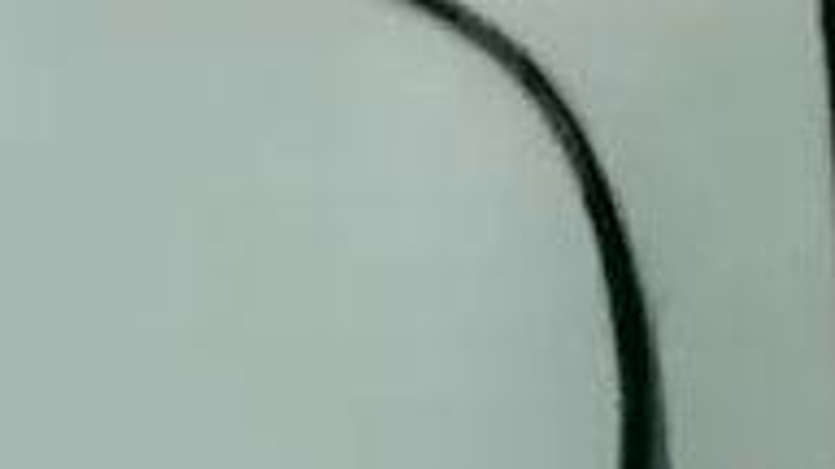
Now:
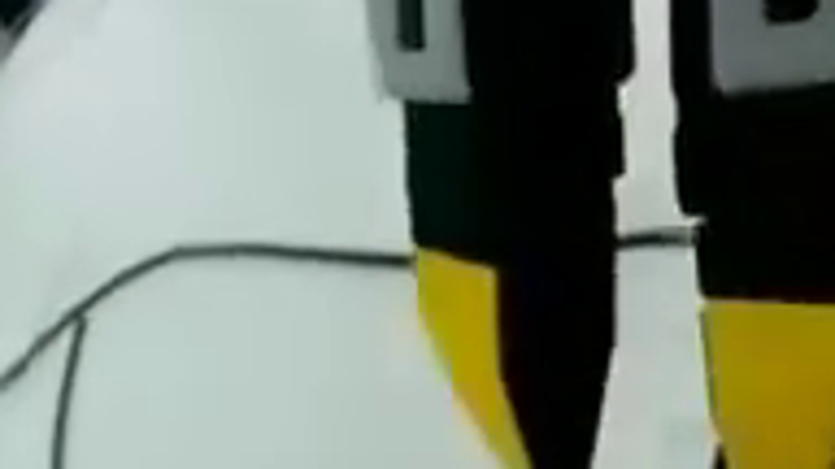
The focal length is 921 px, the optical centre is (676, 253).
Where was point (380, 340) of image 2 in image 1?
[53, 84]
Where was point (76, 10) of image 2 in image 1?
out of view
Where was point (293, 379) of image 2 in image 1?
out of view
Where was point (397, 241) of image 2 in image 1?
out of view
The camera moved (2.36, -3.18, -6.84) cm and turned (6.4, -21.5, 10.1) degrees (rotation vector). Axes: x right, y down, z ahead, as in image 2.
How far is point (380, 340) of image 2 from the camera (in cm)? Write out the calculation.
Match in image 1: (53, 84)
Lens distortion: too large to triangulate
Depth ~ 35.5 cm
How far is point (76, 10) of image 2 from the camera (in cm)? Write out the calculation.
Match in image 1: out of view, so can't triangulate
Depth ~ 94.6 cm
